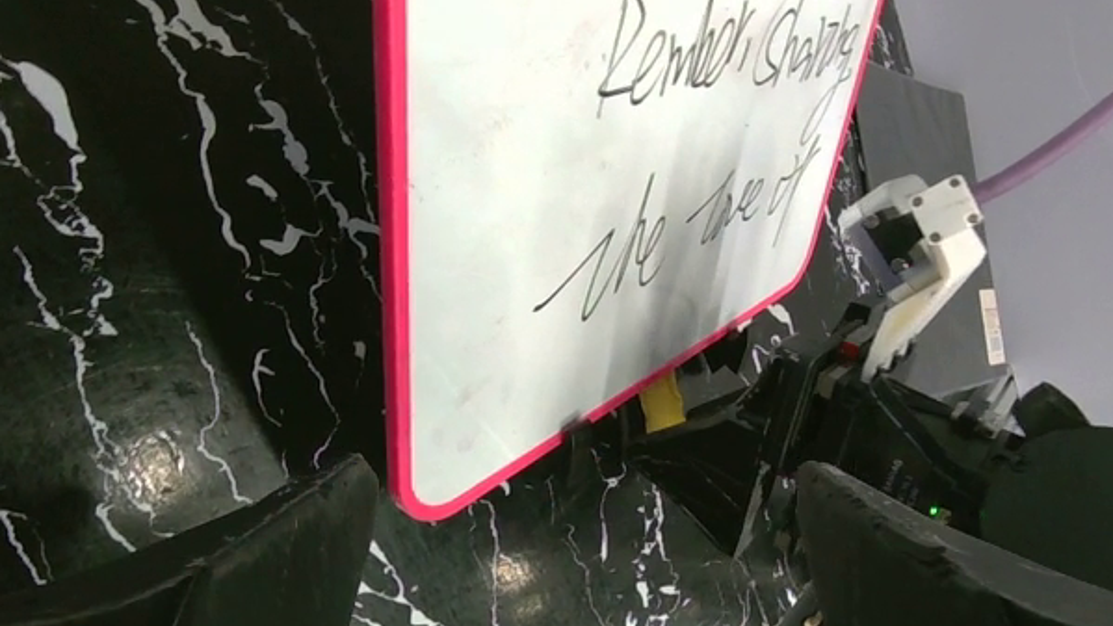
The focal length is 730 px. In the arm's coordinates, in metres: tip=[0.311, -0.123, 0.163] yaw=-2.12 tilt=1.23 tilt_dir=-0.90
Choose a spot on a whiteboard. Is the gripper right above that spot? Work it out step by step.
Whiteboard: pixel (614, 103)
Where the gripper would land: (293, 496)
Gap right in the picture: about 0.050 m
Gap up in the picture: about 0.127 m
Picture right, in the arm's axes = (cos(yaw), sin(yaw)) = (cos(-2.12), sin(-2.12)) = (-0.522, -0.853)
Picture up, in the arm's axes = (-sin(yaw), cos(yaw)) = (0.853, -0.522)
Move = gap right * picture right + gap up * picture up = 0.050 * (-0.522, -0.853) + 0.127 * (0.853, -0.522) = (0.082, -0.109) m
Goal = tip + move = (0.311, -0.123) + (0.082, -0.109) = (0.393, -0.232) m
Length of the move = sqrt(0.082^2 + (-0.109)^2) = 0.136 m
Lined up (within 0.02 m)? 0.136 >= 0.02, so no
